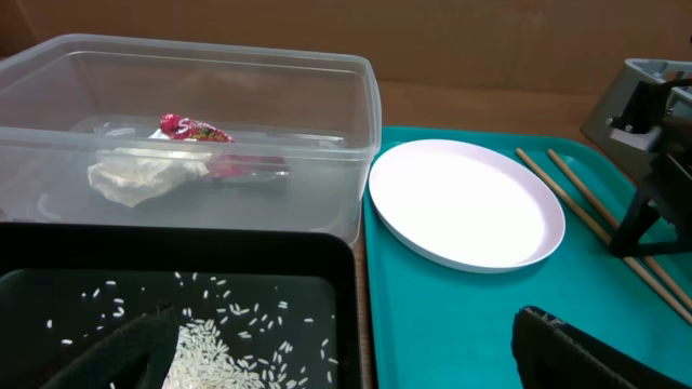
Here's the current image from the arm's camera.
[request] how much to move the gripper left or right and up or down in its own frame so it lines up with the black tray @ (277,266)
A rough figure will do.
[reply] left: 53 millimeters and down: 95 millimeters
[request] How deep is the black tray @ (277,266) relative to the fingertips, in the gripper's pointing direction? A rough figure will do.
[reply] about 147 millimeters
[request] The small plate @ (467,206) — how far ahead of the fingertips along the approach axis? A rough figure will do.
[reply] about 240 millimeters
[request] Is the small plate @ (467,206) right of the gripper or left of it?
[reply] right
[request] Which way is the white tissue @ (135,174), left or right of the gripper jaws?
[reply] left
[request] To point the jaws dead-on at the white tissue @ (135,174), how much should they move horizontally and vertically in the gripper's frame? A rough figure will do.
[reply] left: 159 millimeters and down: 29 millimeters
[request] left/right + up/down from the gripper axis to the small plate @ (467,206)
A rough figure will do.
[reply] right: 120 millimeters and down: 93 millimeters
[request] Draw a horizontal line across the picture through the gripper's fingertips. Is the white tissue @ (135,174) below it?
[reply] no
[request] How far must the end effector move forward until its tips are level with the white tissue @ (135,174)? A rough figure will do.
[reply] about 172 millimeters
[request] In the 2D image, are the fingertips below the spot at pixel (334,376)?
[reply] no
